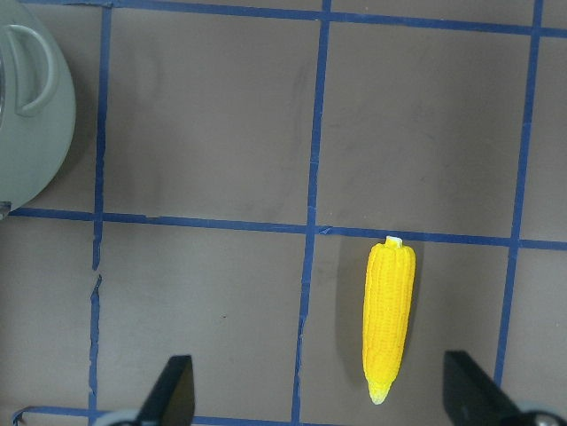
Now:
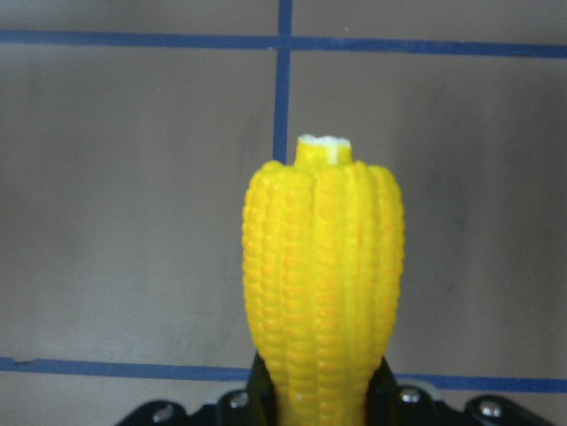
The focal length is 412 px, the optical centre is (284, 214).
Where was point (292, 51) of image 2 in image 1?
[331, 22]
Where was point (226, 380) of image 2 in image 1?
[281, 231]
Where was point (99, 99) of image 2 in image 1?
[203, 49]
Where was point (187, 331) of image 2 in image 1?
[257, 201]
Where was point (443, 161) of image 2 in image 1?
[423, 98]
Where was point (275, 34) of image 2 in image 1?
[320, 9]
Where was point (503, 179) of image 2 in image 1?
[460, 112]
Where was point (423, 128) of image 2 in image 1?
[412, 76]
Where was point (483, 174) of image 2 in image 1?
[448, 108]
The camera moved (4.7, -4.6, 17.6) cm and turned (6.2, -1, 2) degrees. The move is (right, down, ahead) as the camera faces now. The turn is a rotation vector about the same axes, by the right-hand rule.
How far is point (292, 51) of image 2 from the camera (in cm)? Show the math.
Same point in image 1: (331, 22)
Lens distortion: small
Corrected for the turn = (331, 22) rotated by (-6.2, 1, -2) degrees = (330, 72)
Disparity in x = 330 − 292 = 38 px
Pixels from centre = 330 − 284 = 46 px
Depth = (focal length × move right − pixels from centre × move ahead) / disparity = (412 × 4.7 − 46 × 17.6) / 38 = (1936.4 − 809.6) / 38 = 1126.8 / 38 = 29.7 cm
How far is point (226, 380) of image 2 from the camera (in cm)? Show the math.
Same point in image 1: (281, 231)
Lens distortion: small
Corrected for the turn = (281, 231) rotated by (-6.2, 1, -2) degrees = (290, 276)
Disparity in y = 276 − 380 = -104 px
Pixels from centre = 276 − 214 = 62 px
Depth = (focal length × move down − pixels from centre × move ahead) / disparity = (412 × (-4.6) − 62 × 17.6) / (-104) = (-1895.2 − 1091.2) / (-104) = -2986.4 / (-104) = 28.7 cm
